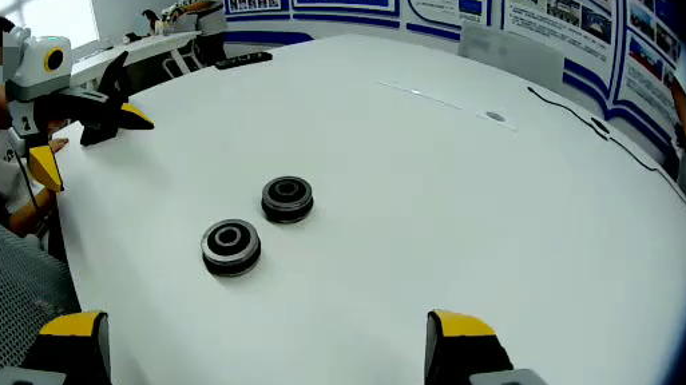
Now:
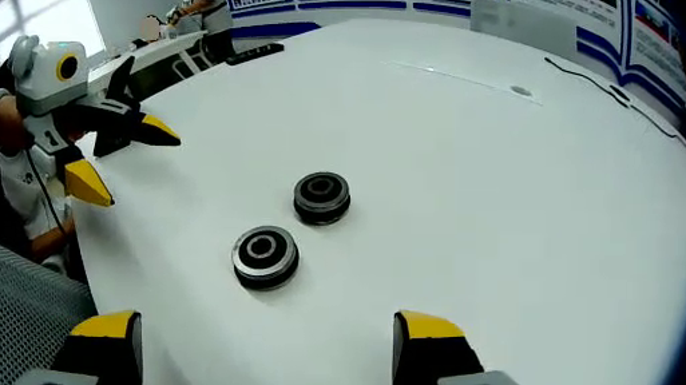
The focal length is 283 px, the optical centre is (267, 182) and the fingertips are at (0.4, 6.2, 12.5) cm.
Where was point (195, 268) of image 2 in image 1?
[167, 252]
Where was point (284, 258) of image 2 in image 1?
[246, 248]
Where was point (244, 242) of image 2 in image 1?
[213, 231]
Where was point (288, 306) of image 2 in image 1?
[248, 291]
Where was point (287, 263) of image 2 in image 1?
[249, 253]
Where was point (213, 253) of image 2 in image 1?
[183, 238]
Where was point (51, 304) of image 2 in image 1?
[33, 278]
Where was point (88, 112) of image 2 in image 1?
[72, 101]
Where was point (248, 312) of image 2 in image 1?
[211, 294]
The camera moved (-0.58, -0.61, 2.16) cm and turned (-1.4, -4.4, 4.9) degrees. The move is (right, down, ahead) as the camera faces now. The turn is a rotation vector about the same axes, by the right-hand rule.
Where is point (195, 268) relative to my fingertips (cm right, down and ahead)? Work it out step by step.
In image 1: (167, 252)
Lens distortion: too large to triangulate
Depth: about 19.9 cm
Right of the camera: about -5.3 cm
Down from the camera: about 6.3 cm
From the fingertips = (right, down, depth) - fingertips = (-5.3, 6.3, 19.9) - (0.4, 6.2, 12.5) = (-5.7, 0.1, 7.4) cm
If I closed now, would that point be between the fingertips? no
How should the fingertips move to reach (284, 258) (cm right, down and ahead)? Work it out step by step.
In image 1: (246, 248)
Lens distortion: small
With the camera's turn undone = (246, 248) rotated by (1.4, 4.4, -4.9) degrees = (273, 241)
Disparity in y = 241 - 258 = -17 px
Pixels from centre = 241 - 182 = 59 px
Depth = (focal length * move down - pixels from centre * move ahead) / disparity = (283 * (-0.61) - 59 * 2.16) / (-17) = (-172.63 - 127.44) / (-17) = -300.07 / (-17) = 17.7 cm
Right of the camera = (x - centre x) * depth / focal length = (284 - 267) * 17.7 / 283 = 1.1 cm
Down from the camera = (y - centre y) * depth / focal length = (258 - 182) * 17.7 / 283 = 4.8 cm
From the fingertips = (right, down, depth) - fingertips = (1.1, 4.8, 17.7) - (0.4, 6.2, 12.5) = (0.7, -1.4, 5.2) cm
If I closed now, would that point be between the fingertips? no
